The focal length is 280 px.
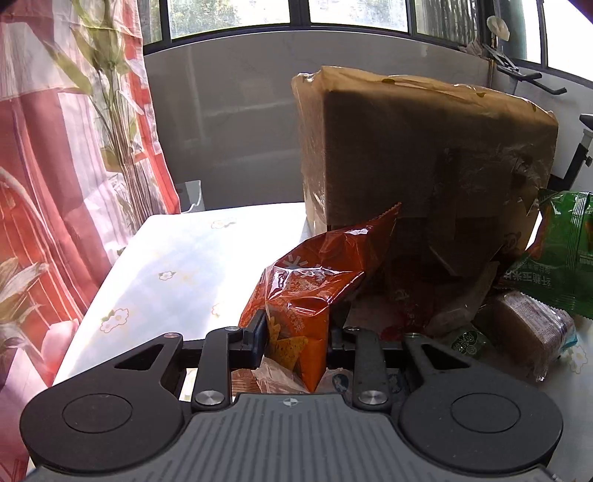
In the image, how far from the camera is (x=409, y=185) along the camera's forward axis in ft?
0.727

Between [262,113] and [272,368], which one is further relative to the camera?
[262,113]

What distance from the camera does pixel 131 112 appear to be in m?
0.501

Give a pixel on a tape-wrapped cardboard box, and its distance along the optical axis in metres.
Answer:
(426, 155), 0.205 metres

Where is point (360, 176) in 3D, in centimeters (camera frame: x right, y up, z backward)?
(5.6, 6.0, -21.6)

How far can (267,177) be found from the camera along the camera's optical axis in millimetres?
1499

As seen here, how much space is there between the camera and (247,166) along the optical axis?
4.720 ft

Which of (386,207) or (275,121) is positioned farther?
(275,121)

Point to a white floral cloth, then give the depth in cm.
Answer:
[167,266], 37.5 cm

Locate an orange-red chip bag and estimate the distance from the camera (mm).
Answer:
[315,282], 118 mm

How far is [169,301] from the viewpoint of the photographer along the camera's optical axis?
1.040ft

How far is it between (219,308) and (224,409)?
258 mm

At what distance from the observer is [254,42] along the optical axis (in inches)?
42.29

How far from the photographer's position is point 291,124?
135.8 cm

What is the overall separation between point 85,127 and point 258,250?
0.374 metres

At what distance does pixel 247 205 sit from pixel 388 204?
1.401 meters

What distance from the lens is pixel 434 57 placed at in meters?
1.235

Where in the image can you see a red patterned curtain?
(56, 185)

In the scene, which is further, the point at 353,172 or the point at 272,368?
the point at 353,172

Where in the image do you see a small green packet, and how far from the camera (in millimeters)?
[469,341], 213 millimeters

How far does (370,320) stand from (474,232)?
14.5cm

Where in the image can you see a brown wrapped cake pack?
[530, 330]

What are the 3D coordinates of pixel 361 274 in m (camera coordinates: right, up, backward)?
(0.030, -0.011, -0.117)
